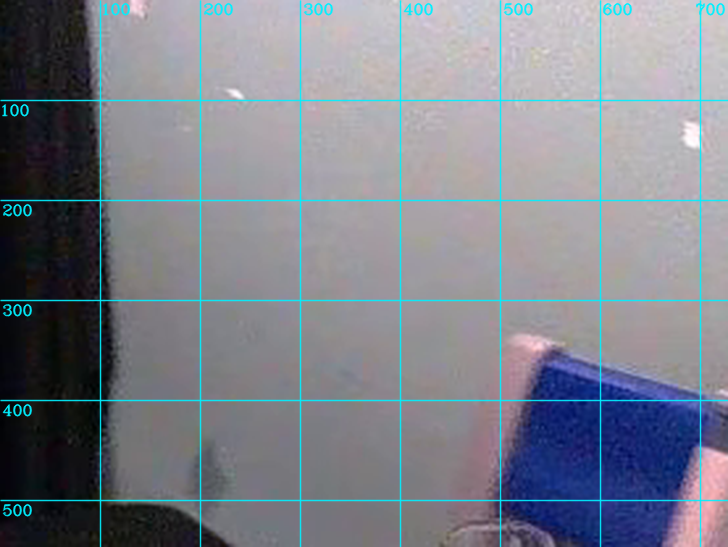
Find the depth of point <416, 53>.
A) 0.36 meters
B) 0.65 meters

B

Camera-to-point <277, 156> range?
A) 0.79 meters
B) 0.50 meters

A

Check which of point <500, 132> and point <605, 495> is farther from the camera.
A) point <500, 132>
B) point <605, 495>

A

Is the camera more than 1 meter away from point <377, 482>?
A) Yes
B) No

B

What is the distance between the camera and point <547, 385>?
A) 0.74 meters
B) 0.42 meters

B

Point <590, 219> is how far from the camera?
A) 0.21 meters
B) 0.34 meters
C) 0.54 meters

C

